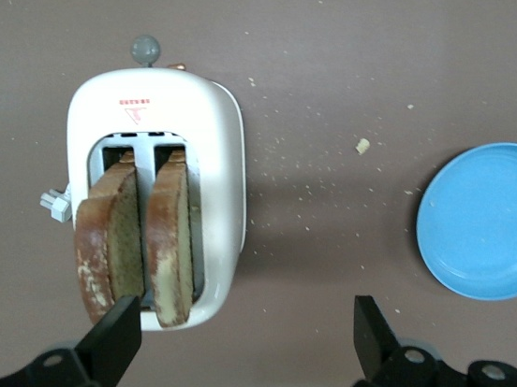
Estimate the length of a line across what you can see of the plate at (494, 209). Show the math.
Actual size ≈ 19.7 cm
Edge pixels: (492, 144), (492, 299)
Size in the image = 299 - 144 = 155 px
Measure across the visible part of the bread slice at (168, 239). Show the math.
Actual size ≈ 11.4 cm
Edge pixels: (164, 164), (173, 325)
Size in the image = √((173 - 164)² + (325 - 164)²) = 161 px
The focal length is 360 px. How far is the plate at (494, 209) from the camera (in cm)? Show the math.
Distance from the camera = focal length · actual size / size in the image = 360 · 19.7 / 155 = 45.8 cm
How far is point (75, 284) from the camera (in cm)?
46.8
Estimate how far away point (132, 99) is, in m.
0.278
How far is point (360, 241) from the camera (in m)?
0.464
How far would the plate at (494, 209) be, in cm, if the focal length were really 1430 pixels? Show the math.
Distance from the camera = focal length · actual size / size in the image = 1430 · 19.7 / 155 = 181.7 cm
